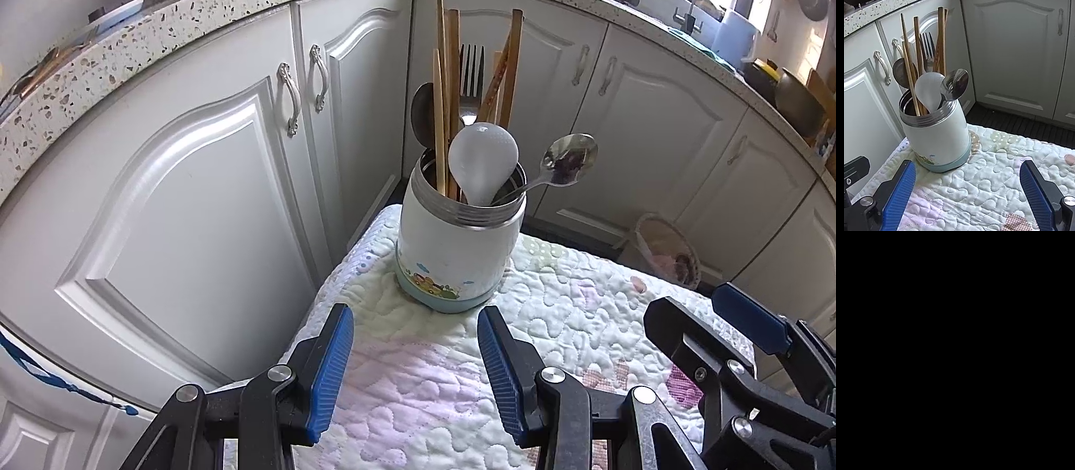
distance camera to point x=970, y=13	0.732 metres
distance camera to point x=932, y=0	0.559 metres
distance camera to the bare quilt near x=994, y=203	0.254 metres
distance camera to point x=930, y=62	0.276 metres
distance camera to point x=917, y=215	0.259 metres
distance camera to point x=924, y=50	0.288 metres
